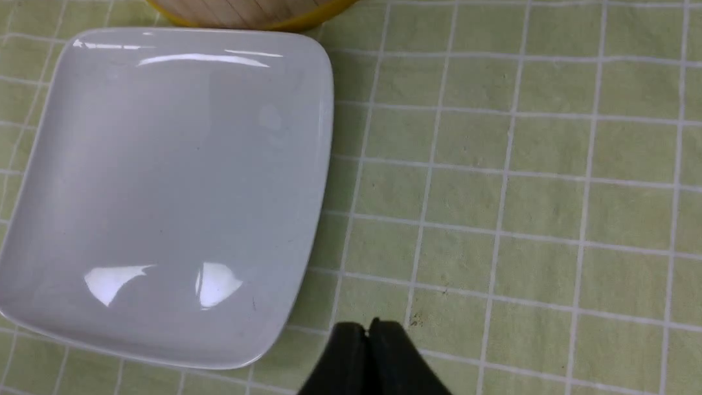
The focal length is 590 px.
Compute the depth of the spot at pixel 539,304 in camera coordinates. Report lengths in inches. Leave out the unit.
13.5

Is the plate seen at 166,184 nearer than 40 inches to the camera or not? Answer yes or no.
Yes.

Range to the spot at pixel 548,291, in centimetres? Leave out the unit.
34.3

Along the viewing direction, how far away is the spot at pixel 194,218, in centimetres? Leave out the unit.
41.4

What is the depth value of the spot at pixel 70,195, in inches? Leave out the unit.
17.6

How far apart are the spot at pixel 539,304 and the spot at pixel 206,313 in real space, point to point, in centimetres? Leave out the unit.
21.3

